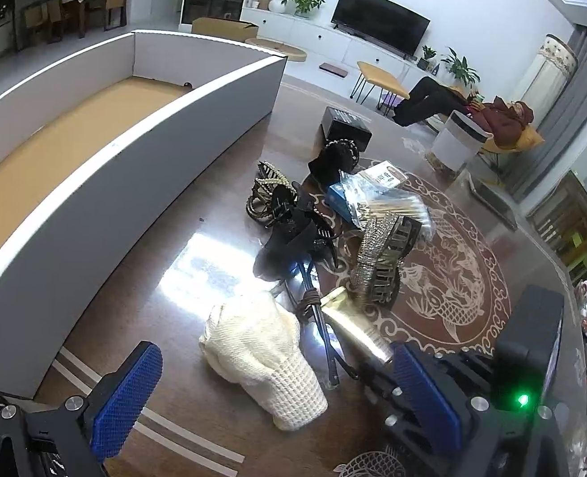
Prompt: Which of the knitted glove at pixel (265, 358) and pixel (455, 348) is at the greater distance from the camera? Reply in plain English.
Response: Pixel (455, 348) is further away.

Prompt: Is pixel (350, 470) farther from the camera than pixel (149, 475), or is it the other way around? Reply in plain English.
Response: Pixel (350, 470), it's more distant.

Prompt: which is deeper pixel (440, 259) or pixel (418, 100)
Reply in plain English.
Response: The more distant is pixel (418, 100).

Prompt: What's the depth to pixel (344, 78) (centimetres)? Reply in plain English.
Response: Roughly 231.2 cm.

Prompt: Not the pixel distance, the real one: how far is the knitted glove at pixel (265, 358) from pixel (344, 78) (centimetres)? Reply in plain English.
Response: Estimated: 274.2 cm.

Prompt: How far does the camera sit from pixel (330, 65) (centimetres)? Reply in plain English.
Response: Looks like 244.2 cm.

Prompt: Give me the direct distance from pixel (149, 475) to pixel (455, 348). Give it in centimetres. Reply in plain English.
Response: It comes to 34.7 cm.

